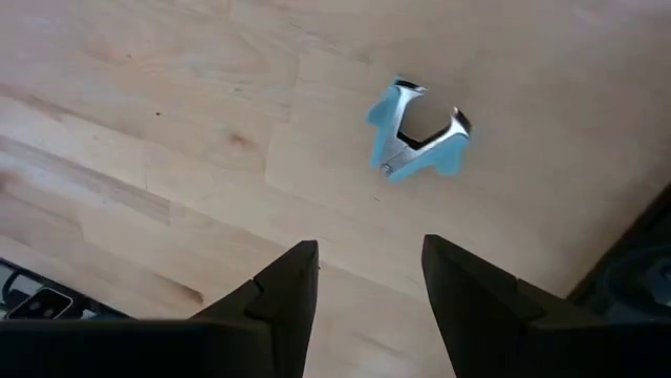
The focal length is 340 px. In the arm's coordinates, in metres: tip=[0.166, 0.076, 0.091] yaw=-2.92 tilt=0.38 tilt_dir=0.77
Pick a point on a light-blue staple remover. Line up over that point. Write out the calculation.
Light-blue staple remover: at (394, 134)
Going straight down, the gripper lands at: (406, 154)
Gap right in the image ≈ -0.006 m
Gap up in the image ≈ 0.010 m
Image right, in the arm's axes = (cos(yaw), sin(yaw)) = (cos(-2.92), sin(-2.92)) = (-0.976, -0.220)
Image up, in the arm's axes = (-sin(yaw), cos(yaw)) = (0.220, -0.976)
Move = gap right · image right + gap up · image up = -0.006 · (-0.976, -0.220) + 0.010 · (0.220, -0.976) = (0.008, -0.008) m
Goal = tip + move = (0.166, 0.076) + (0.008, -0.008) = (0.174, 0.068) m
Distance to move = √(0.008² + (-0.008)²) = 0.011 m
Lined up to begin with (within 0.02 m)? 0.011 < 0.02, so yes
